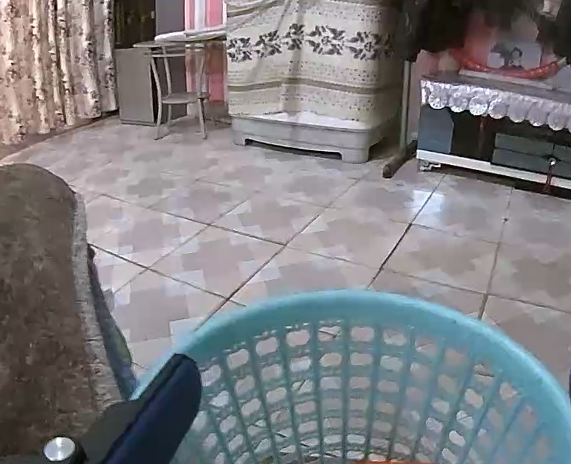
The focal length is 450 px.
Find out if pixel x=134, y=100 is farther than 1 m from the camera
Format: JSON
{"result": true}
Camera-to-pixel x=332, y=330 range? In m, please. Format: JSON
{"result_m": 0.32}
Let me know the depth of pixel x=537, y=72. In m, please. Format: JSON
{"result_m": 1.73}
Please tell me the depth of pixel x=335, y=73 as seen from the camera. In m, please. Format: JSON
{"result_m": 1.83}
